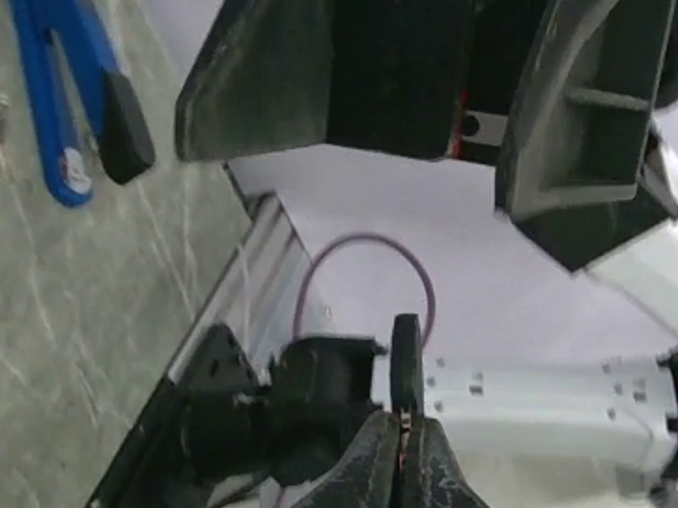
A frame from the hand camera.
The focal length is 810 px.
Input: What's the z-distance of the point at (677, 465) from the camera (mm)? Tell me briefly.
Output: The point at (677, 465) is at a depth of 476 mm.
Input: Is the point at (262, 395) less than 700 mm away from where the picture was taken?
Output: Yes
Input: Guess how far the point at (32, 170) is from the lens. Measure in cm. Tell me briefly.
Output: The point at (32, 170) appears at a camera distance of 51.5 cm.
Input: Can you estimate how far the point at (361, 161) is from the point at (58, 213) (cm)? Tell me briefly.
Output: The distance separating the point at (58, 213) and the point at (361, 161) is roughly 31.4 cm.
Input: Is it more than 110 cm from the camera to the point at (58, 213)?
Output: No
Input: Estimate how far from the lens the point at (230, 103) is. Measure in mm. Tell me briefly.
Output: From the viewpoint of this photo, the point at (230, 103) is 177 mm away.
